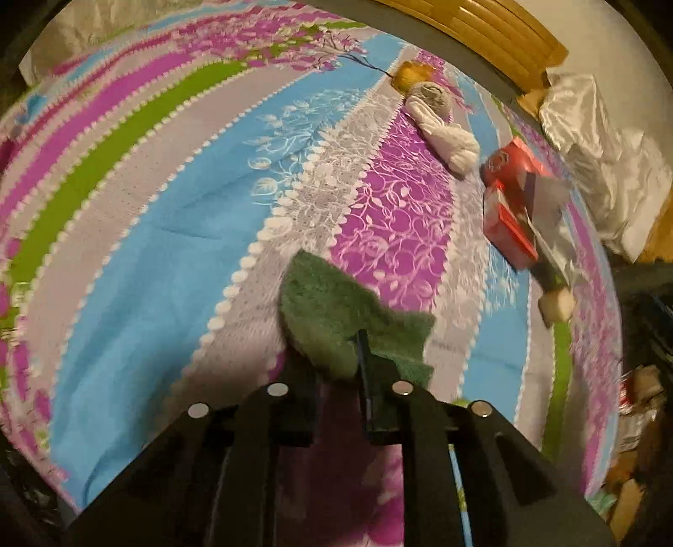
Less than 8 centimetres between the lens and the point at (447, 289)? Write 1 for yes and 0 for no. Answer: 0
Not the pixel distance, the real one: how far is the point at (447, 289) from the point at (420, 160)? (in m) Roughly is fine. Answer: About 0.12 metres.
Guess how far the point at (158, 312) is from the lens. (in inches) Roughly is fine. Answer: About 4 inches.
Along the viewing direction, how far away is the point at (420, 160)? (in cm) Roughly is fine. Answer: About 20 centimetres.
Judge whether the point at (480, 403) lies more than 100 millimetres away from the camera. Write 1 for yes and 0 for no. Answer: 0
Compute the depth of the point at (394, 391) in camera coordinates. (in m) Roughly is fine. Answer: About 0.07 metres.
